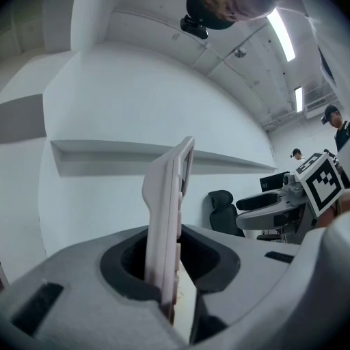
Which is the more distant of the spot at pixel (104, 215) and the spot at pixel (191, 214)?
A) the spot at pixel (104, 215) B) the spot at pixel (191, 214)
B)
Give me the range from the camera to the spot at pixel (203, 197).
A) 69 inches B) 135 inches C) 36 inches
C)
What's the distance to the spot at pixel (254, 165) from the camera position?
A) 18 inches B) 130 inches C) 35 inches D) 67 inches
D)
